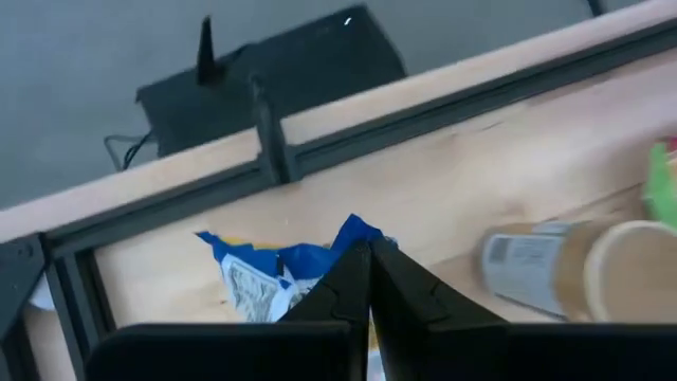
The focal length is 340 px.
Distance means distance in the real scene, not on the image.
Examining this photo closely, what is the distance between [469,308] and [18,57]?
1501mm

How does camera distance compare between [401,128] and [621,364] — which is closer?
[621,364]

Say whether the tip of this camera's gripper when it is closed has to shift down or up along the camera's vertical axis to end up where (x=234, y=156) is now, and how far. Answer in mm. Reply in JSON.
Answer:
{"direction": "up", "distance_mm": 46}

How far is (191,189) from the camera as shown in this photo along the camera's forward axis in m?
0.229

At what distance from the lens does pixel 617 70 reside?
28.1 centimetres

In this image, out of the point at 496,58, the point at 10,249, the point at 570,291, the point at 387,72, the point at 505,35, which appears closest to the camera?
the point at 570,291

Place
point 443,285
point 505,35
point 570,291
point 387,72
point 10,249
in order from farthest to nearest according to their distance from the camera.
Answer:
1. point 505,35
2. point 387,72
3. point 10,249
4. point 570,291
5. point 443,285

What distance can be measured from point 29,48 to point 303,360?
4.906ft

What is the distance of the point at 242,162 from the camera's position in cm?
24.9

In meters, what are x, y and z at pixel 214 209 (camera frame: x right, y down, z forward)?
(-0.090, 0.011, 0.243)

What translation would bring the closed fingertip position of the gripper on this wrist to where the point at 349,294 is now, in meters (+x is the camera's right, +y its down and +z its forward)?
(-0.008, 0.001, -0.042)

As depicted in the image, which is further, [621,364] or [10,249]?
[10,249]

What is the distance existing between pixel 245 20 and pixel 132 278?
1.105 meters

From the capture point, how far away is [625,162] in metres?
0.273

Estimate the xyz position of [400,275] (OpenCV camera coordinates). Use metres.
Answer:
(0.013, 0.019, 0.077)

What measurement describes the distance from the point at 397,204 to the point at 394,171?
0.081 feet

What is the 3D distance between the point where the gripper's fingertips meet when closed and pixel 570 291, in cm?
11.3

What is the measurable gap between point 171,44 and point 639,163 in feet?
4.039

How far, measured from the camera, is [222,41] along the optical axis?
3.652 feet

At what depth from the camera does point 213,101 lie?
1.961 feet

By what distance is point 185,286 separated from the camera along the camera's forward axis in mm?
236

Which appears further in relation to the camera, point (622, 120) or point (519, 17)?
point (519, 17)

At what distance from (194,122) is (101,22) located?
33.04 inches

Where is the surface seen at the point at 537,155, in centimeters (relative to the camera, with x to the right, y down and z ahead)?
(15.5, -3.0, 26.8)

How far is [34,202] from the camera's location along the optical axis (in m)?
0.237

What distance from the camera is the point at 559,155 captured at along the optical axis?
0.269 meters

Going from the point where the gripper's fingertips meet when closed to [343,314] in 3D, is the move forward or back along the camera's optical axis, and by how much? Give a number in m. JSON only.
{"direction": "back", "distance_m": 0.050}
